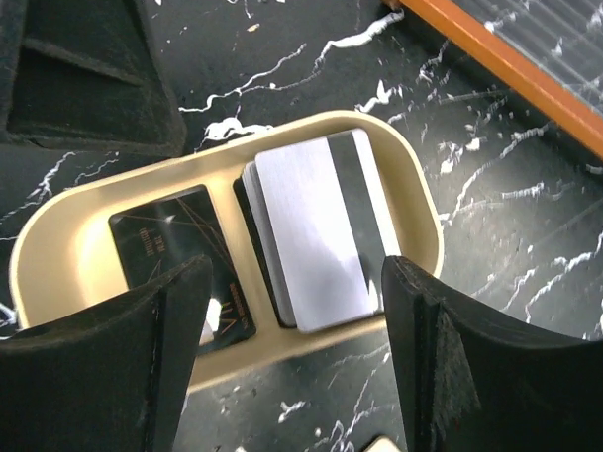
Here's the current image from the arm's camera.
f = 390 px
If the gripper shifted slightly right, as seen from its camera, would its distance to the dark VIP card seen at <161, 233> become smaller or larger?
Larger.
If the camera had to face away from the tray seen at <64, 268>, which way would it rotate, right or left?
Right.
Turning the photo 90 degrees so its left edge becomes the bottom, would the dark VIP card seen at <161, 233> be above or below the gripper?
Below.
